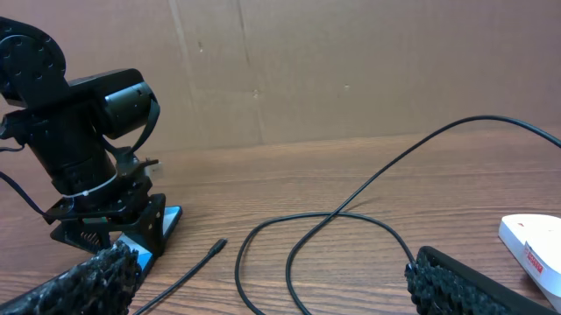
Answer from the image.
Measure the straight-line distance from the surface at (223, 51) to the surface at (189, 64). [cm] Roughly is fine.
8 centimetres
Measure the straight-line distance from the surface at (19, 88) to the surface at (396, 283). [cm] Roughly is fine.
39 centimetres
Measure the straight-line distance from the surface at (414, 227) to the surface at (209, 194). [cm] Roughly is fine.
32 centimetres
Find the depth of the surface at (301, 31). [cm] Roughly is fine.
54 centimetres
